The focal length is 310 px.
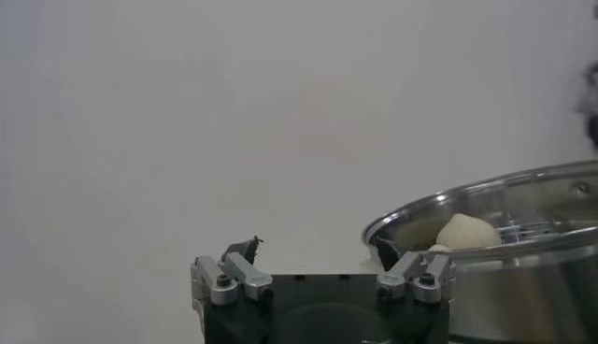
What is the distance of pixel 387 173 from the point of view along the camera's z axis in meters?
0.688

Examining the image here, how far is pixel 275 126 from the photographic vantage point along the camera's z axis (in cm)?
67.2

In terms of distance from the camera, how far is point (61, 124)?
626 millimetres

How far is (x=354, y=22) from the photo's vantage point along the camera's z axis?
0.694 meters

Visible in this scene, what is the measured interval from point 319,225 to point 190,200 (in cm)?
28.1

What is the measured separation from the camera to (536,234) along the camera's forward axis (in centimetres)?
39.7

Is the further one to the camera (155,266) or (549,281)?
(155,266)

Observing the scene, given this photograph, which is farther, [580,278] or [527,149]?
[527,149]

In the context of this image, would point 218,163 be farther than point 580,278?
Yes

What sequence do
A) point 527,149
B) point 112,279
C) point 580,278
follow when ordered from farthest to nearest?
point 527,149, point 112,279, point 580,278

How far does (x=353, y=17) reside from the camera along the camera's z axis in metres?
0.695

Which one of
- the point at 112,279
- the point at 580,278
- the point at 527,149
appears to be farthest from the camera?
the point at 527,149

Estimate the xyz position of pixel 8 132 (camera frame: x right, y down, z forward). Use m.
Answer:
(-0.588, -0.083, 0.614)

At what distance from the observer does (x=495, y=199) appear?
424mm

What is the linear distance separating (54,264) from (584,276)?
0.810 m

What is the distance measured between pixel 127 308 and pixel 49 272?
17.0 centimetres

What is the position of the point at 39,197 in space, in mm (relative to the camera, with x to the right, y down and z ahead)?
(-530, 49, 618)

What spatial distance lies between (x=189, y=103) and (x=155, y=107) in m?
0.070

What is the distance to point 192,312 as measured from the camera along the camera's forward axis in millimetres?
644

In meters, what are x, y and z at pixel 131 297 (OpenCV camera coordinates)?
(-0.352, 0.258, 0.633)

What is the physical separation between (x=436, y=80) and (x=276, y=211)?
1.548ft

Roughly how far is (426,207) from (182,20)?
0.617 meters

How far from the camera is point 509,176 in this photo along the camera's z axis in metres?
0.417
